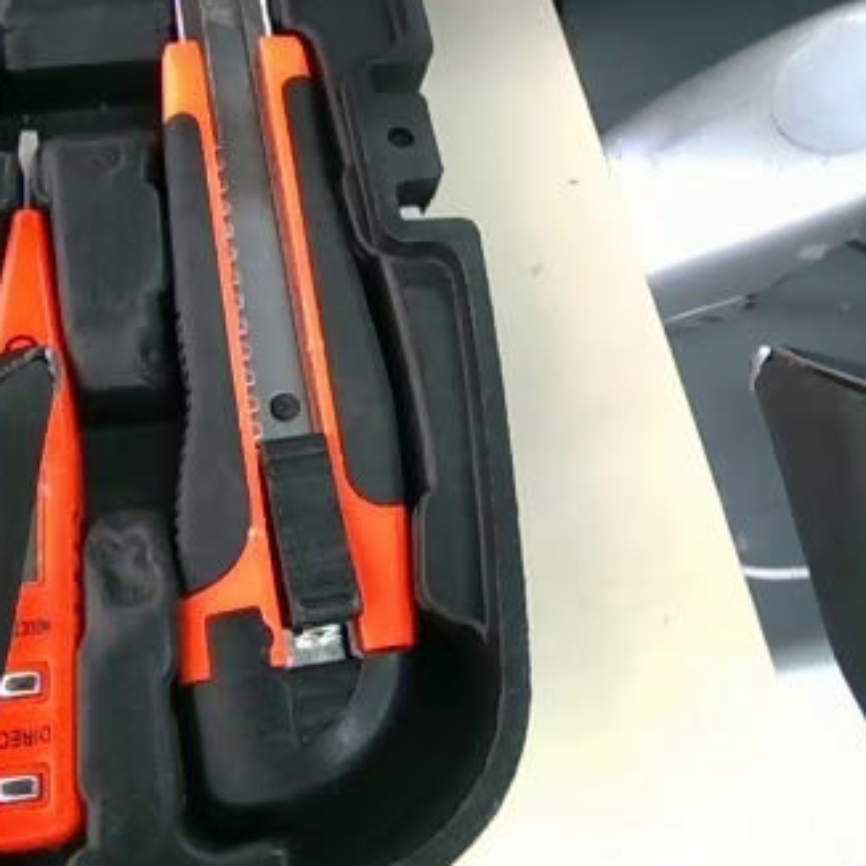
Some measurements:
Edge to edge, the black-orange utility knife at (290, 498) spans 33 mm.
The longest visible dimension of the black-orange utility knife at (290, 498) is 136 mm.
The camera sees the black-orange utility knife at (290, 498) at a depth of 162 mm.
